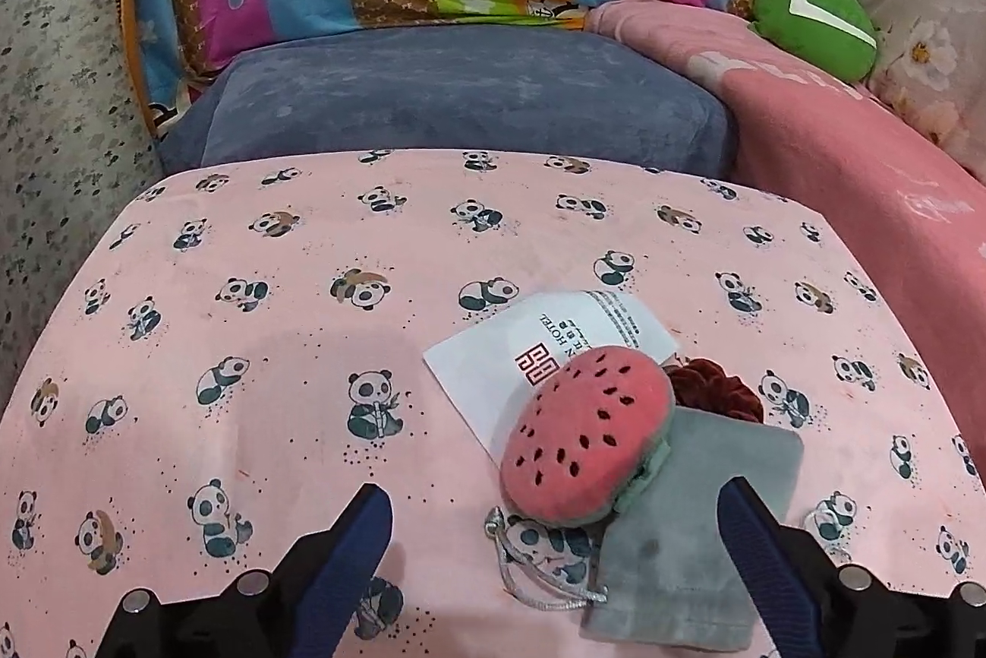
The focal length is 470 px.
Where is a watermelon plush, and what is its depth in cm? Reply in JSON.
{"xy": [588, 434], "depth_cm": 15.7}
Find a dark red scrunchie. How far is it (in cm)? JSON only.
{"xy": [716, 384], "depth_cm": 19.7}
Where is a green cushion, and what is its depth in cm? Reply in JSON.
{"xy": [814, 20], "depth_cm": 77.3}
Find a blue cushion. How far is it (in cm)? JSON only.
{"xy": [442, 88], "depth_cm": 45.0}
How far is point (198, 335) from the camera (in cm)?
20.5
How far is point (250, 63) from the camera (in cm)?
48.6
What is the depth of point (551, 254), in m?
0.28
